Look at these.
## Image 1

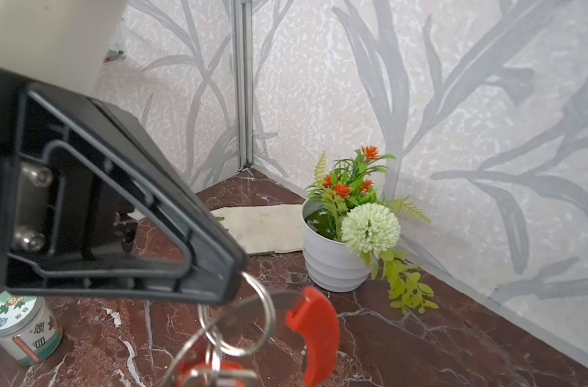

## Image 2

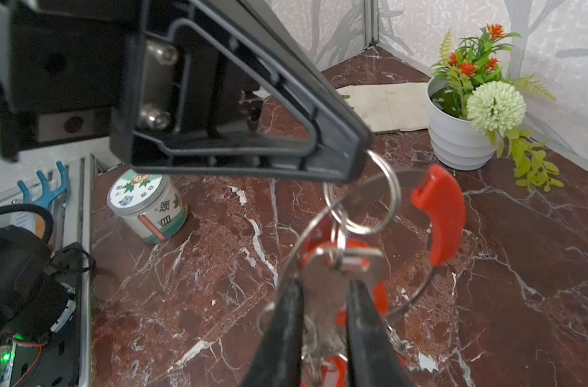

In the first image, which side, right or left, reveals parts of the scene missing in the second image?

right

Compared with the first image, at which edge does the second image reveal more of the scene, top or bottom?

bottom

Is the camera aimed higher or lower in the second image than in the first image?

lower

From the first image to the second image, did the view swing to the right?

no

